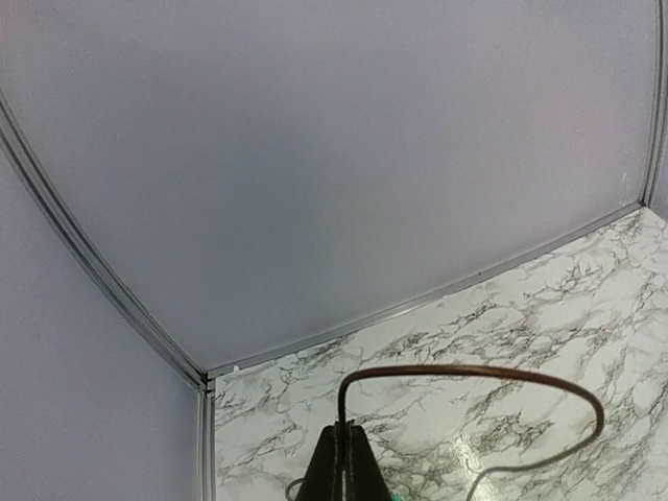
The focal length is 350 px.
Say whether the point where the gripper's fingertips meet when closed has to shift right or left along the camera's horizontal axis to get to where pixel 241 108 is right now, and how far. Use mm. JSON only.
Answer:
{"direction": "left", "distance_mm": 132}

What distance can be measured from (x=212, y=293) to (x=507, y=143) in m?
0.578

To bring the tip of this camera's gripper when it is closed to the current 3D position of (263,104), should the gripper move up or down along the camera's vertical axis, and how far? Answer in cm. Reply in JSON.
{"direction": "up", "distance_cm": 25.6}

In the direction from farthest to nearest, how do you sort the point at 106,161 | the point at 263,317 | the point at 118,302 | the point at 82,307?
the point at 263,317 → the point at 118,302 → the point at 82,307 → the point at 106,161

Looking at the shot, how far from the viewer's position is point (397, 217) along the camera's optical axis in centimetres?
58.0

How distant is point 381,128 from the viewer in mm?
485

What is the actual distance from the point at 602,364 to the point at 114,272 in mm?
839

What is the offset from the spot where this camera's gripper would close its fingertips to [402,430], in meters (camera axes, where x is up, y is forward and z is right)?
(-0.214, 0.401, 0.095)

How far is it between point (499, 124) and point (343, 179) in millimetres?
275

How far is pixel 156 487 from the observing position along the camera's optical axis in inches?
17.09

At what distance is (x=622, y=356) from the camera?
1.446 ft

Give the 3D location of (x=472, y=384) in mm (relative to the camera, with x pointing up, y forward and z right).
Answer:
(-204, 514, 212)

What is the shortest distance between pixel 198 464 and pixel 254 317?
1.039 ft

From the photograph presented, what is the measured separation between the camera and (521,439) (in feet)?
1.370

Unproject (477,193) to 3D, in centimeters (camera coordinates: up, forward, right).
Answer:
(11.2, 58.2, 24.1)

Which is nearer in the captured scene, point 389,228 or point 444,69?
point 444,69

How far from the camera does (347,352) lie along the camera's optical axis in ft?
2.109

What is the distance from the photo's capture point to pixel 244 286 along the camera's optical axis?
60.0 cm

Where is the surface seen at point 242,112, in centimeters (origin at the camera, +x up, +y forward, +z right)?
(19.4, 43.2, -13.1)

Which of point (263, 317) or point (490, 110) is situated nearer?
point (490, 110)

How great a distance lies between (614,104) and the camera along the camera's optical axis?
0.518m

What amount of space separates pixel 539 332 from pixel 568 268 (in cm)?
17.7

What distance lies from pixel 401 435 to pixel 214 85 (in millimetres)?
566

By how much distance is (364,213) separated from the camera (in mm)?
563

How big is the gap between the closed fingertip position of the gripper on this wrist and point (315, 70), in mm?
443

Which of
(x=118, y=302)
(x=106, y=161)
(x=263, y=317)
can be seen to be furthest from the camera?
(x=263, y=317)
